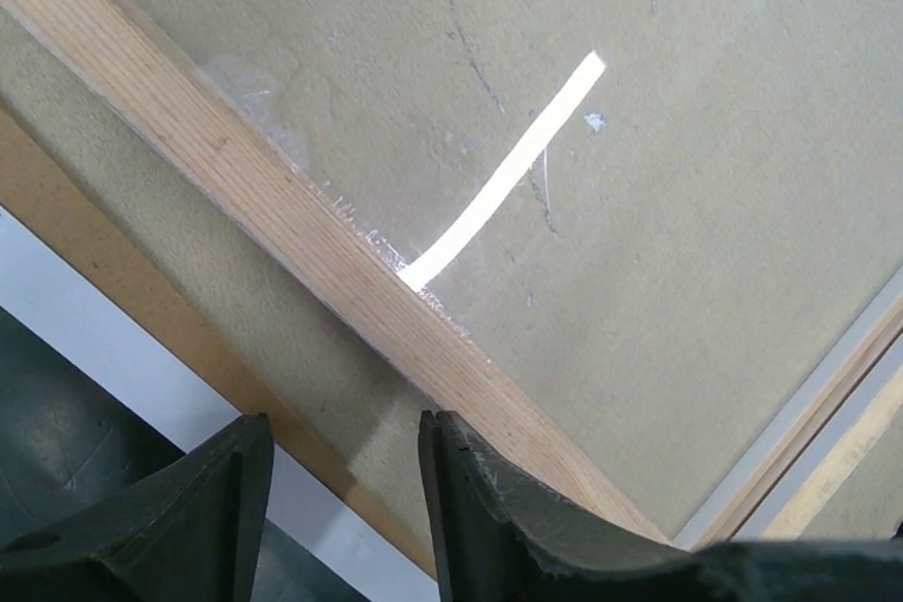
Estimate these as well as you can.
Is the hardboard @ x=660, y=284 positioned less than 30 cm from the arm's fingertips? (Y/N)
Y
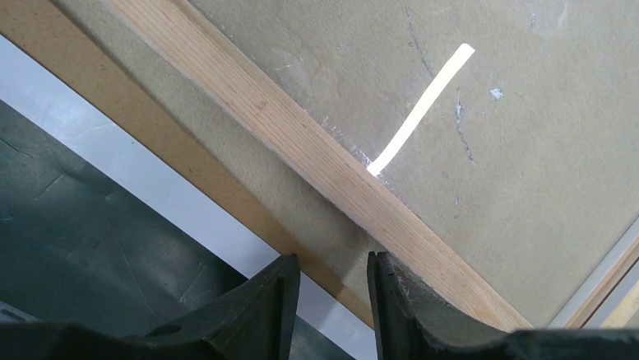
Is the brown hardboard sheet @ x=37, y=28 positioned less than 6 cm from the arm's fingertips? (Y/N)
N
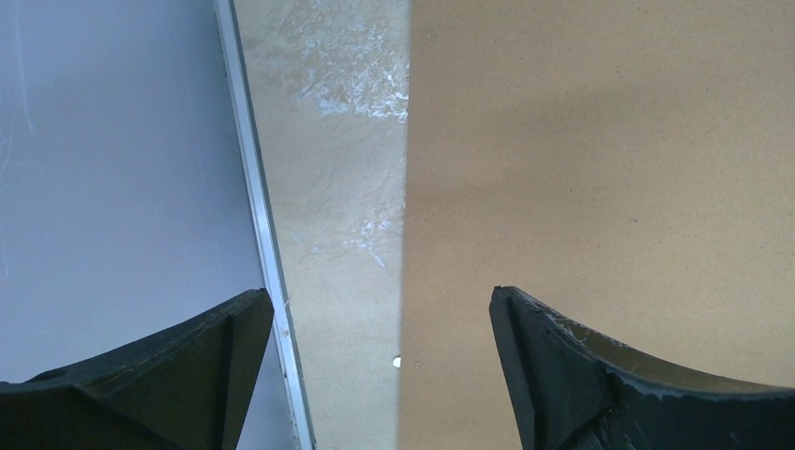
Is the hardboard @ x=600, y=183 positioned less than 28 cm from the arm's fingertips? (Y/N)
Y
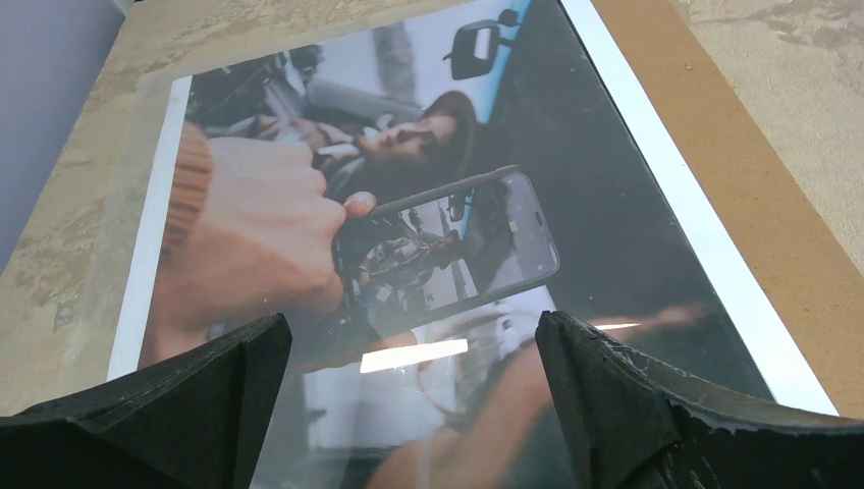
Is the hardboard @ x=190, y=36 positioned less than 20 cm from the arm's fingertips? (Y/N)
N
